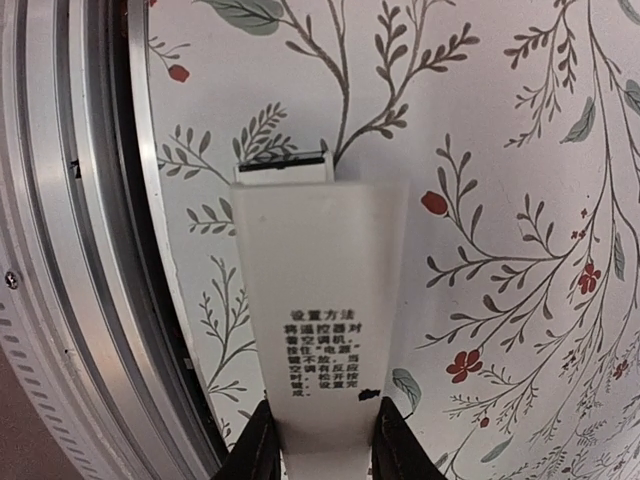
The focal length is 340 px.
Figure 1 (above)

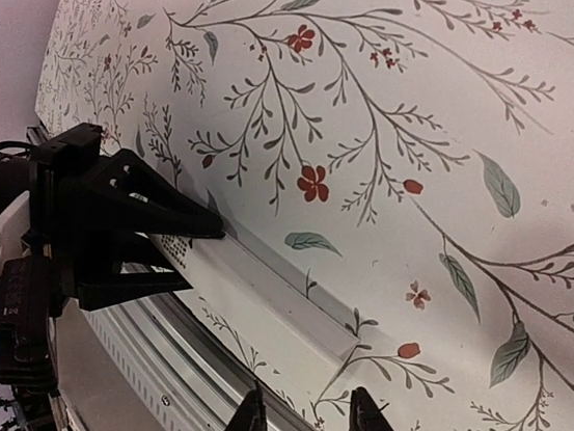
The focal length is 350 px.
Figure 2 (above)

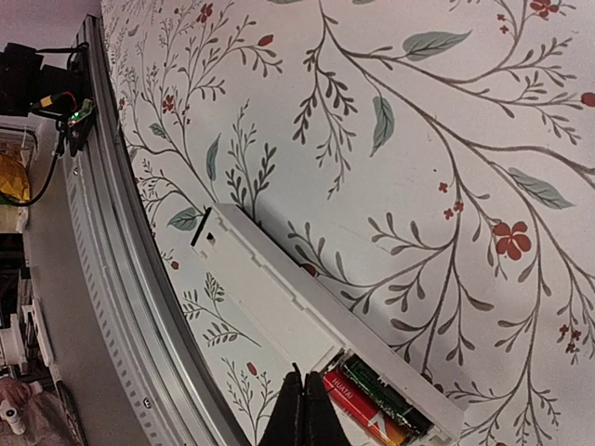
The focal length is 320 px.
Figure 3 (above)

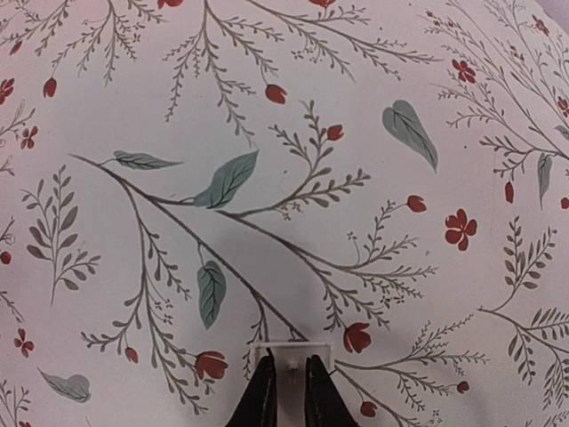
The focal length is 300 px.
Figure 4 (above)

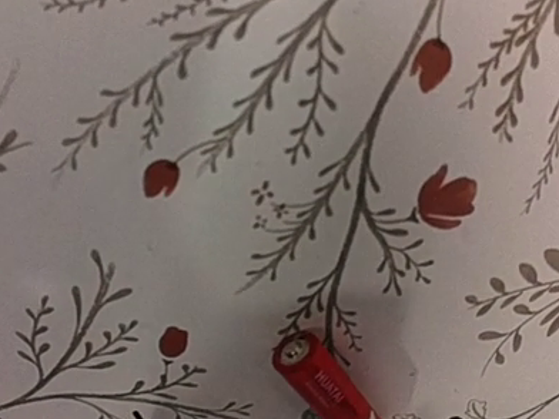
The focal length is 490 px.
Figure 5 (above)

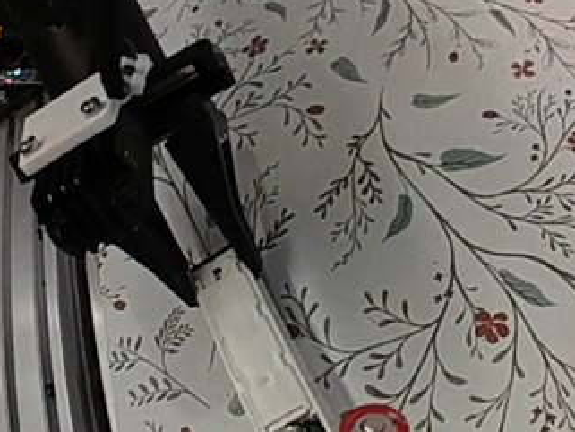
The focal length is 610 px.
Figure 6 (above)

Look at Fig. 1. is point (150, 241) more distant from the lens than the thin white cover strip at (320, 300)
yes

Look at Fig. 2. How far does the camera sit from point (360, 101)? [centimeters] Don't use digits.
fifteen centimetres

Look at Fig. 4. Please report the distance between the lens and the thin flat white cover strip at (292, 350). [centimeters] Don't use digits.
ten centimetres

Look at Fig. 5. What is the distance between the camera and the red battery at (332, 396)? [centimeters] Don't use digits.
nine centimetres

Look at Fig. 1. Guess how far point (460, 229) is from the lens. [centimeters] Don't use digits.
twelve centimetres

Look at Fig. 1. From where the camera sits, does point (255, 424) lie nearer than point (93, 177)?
yes

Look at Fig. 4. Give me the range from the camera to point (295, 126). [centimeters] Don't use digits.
eleven centimetres

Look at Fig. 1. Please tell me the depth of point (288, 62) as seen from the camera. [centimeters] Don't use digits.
eleven centimetres

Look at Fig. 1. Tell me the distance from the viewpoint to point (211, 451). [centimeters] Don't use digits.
seventeen centimetres

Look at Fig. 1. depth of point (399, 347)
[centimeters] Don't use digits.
fourteen centimetres

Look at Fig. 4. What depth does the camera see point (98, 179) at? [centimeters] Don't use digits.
ten centimetres

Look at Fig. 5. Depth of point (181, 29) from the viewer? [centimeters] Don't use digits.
seven centimetres

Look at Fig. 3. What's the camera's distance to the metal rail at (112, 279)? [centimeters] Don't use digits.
twenty-six centimetres

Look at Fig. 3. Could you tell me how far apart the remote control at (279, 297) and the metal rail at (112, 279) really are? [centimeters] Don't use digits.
twenty-one centimetres

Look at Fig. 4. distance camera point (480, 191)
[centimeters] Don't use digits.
eleven centimetres

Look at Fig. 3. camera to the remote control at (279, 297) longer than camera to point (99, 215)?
no

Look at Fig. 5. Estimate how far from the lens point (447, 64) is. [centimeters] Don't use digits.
seven centimetres

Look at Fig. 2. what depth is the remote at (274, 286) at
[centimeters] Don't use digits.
seventeen centimetres

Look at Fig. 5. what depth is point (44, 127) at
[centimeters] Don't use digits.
seven centimetres

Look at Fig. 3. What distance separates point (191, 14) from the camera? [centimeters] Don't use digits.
twenty-one centimetres

